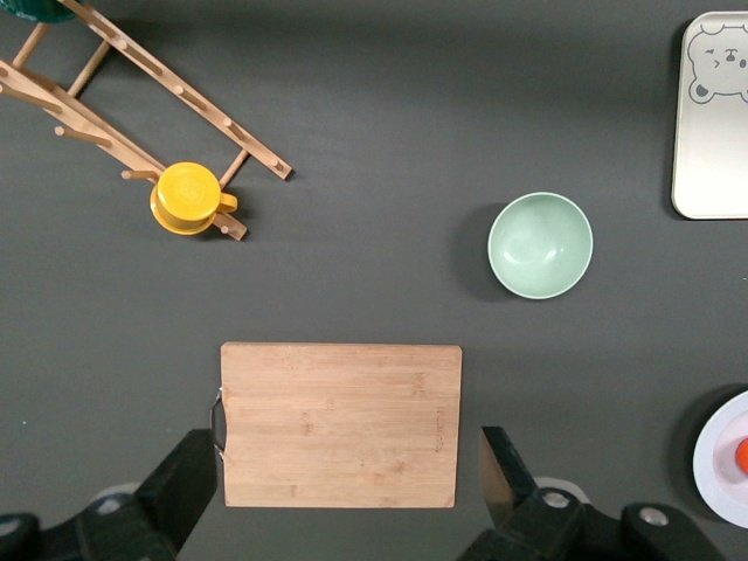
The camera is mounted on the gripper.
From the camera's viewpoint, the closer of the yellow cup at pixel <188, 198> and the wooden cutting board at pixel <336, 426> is the yellow cup.
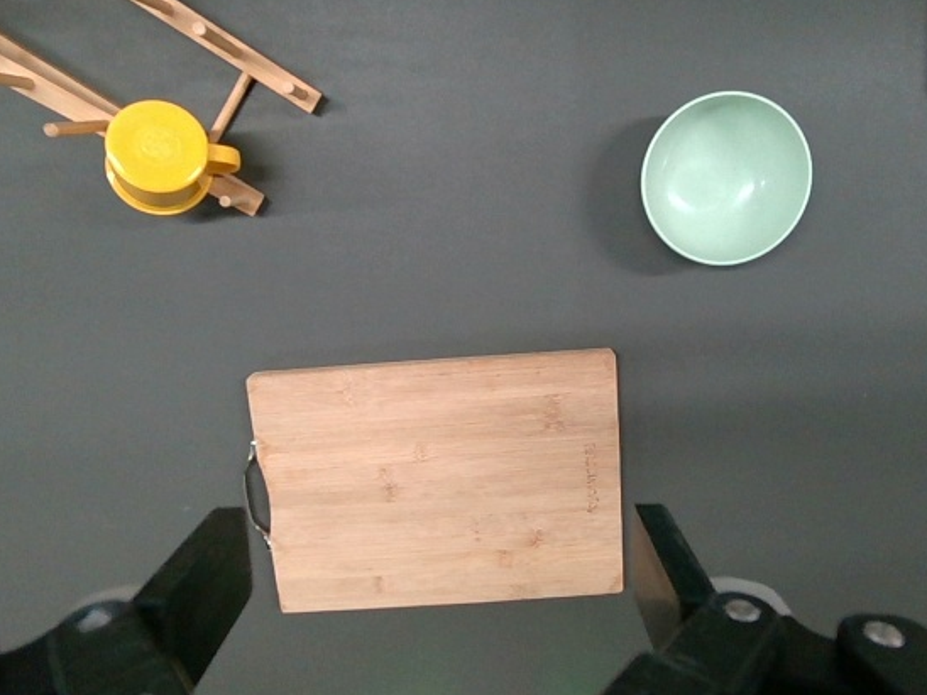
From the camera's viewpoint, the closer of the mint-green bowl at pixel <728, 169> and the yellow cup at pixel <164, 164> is the yellow cup.
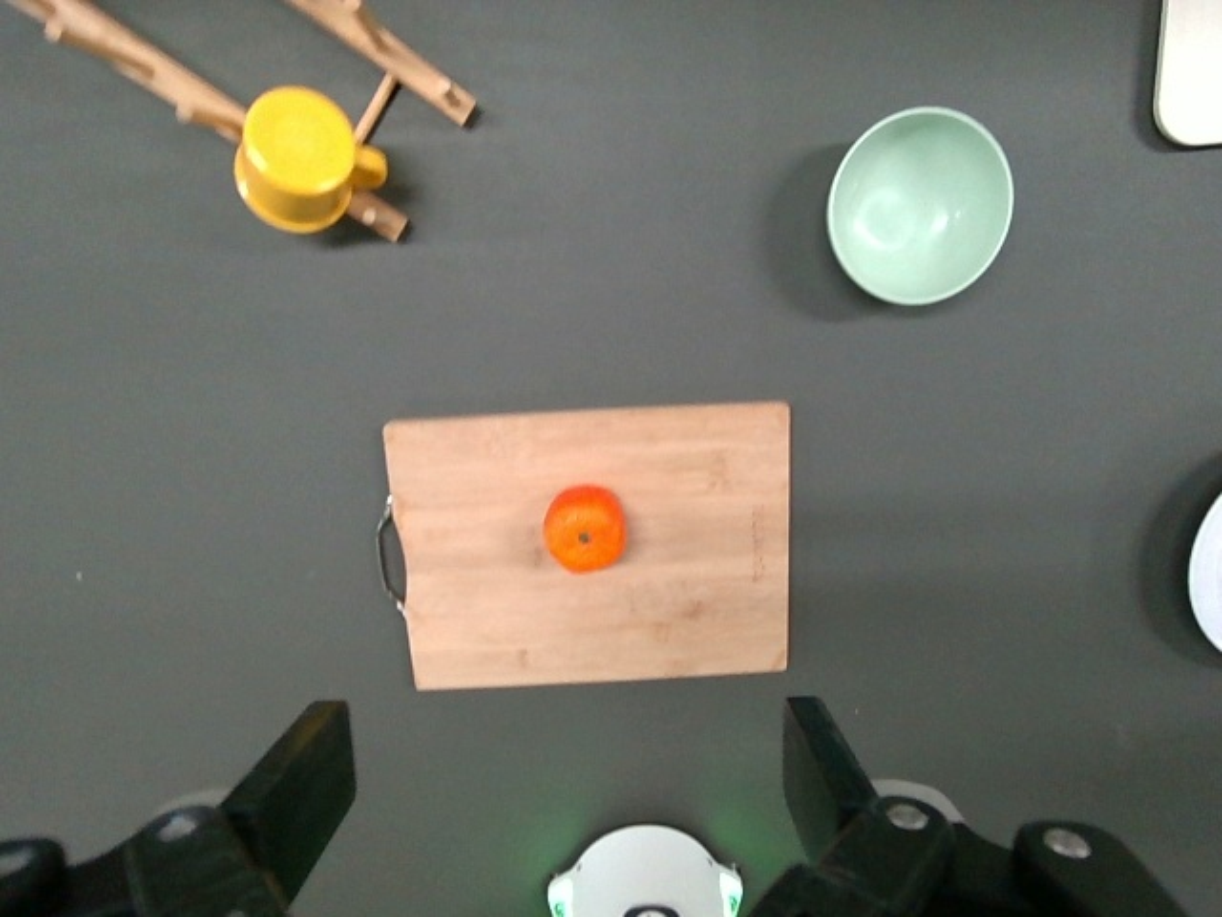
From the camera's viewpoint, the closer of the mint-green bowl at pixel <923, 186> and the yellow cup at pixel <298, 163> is the yellow cup.
